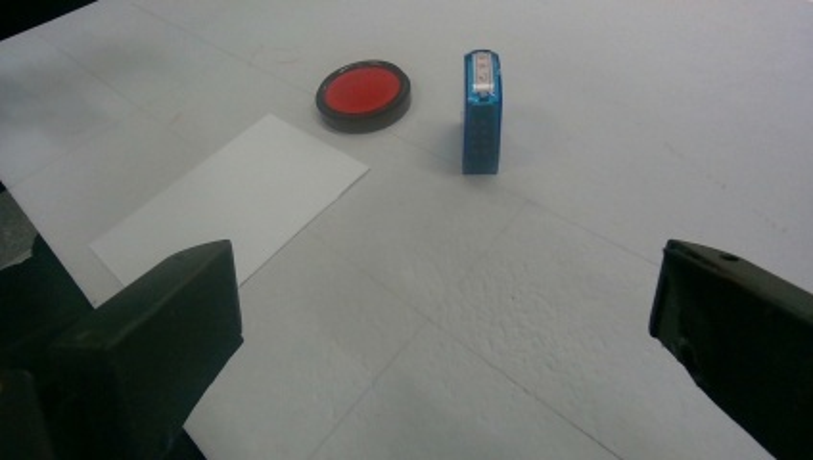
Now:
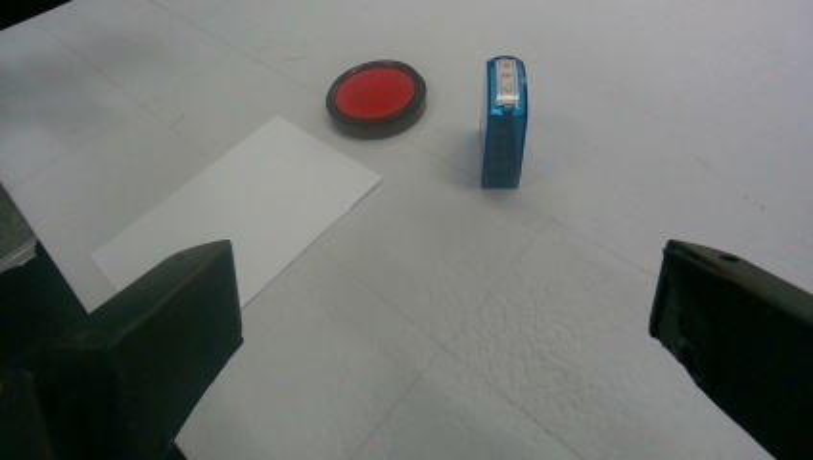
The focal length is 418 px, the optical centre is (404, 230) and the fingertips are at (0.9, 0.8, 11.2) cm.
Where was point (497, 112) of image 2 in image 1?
[473, 99]
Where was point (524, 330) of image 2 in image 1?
[503, 301]
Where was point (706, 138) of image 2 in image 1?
[673, 126]
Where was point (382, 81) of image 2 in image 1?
[369, 79]
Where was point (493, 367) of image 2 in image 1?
[474, 334]
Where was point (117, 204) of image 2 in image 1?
[115, 198]
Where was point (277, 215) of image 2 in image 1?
[268, 204]
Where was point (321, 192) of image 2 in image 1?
[311, 182]
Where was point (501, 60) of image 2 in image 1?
[477, 53]
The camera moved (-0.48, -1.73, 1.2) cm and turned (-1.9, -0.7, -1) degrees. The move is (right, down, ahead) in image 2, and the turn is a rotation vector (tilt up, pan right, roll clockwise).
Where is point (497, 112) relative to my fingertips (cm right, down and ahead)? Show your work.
Match in image 1: (473, 99)
Lens distortion: small
Without the rotation = (473, 99) rotated by (1.9, 0.7, 1) degrees = (481, 85)
Disparity in y = 85 − 112 = -27 px
Pixels from centre = 85 − 230 = -145 px
Depth = (focal length × move down − pixels from centre × move ahead) / disparity = (418 × (-1.73) − (-145) × 1.2) / (-27) = (-723.14 − (-174)) / (-27) = -549.14 / (-27) = 20.3 cm
Right of the camera = (x − centre x) × depth / focal length = (497 − 404) × 20.3 / 418 = 4.5 cm
Down from the camera = (y − centre y) × depth / focal length = (112 − 230) × 20.3 / 418 = -5.7 cm
Offset = (right, down, depth) − fingertips = (4.5, -5.7, 20.3) − (0.9, 0.8, 11.2) = (3.6, -6.5, 9.1) cm
Is that point where the fingertips would close? no
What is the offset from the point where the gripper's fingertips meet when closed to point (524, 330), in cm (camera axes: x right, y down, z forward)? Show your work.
Match in image 1: (503, 301)
Lens distortion: small
Without the rotation = (503, 301) rotated by (1.9, 0.7, 1) degrees = (507, 289)
Disparity in y = 289 − 330 = -41 px
Pixels from centre = 289 − 230 = 59 px
Depth = (focal length × move down − pixels from centre × move ahead) / disparity = (418 × (-1.73) − 59 × 1.2) / (-41) = (-723.14 − 70.8) / (-41) = -793.94 / (-41) = 19.4 cm
Right of the camera = (x − centre x) × depth / focal length = (524 − 404) × 19.4 / 418 = 5.6 cm
Down from the camera = (y − centre y) × depth / focal length = (330 − 230) × 19.4 / 418 = 4.6 cm
Offset = (right, down, depth) − fingertips = (5.6, 4.6, 19.4) − (0.9, 0.8, 11.2) = (4.7, 3.8, 8.2) cm
Is that point where the fingertips would close? no
